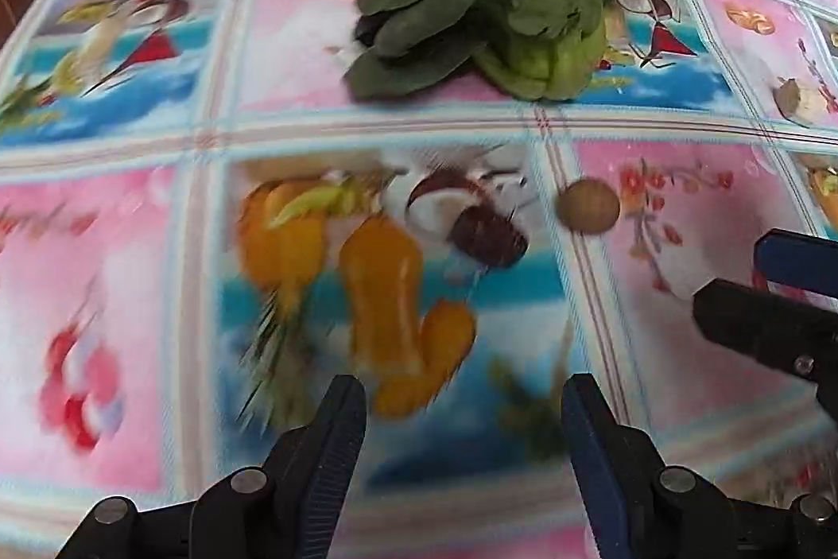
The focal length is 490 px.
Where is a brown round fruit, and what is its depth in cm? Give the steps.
Location: (586, 206)
Opposite edges: (556, 206), (619, 206)
Size in the image = 619 - 556 = 63 px
Actual size ≈ 2.4 cm
Distance = focal length × actual size / size in the image = 490 × 2.4 / 63 = 18.7 cm
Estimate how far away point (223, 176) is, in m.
0.173
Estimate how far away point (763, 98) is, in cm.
25.4
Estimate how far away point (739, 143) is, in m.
0.229
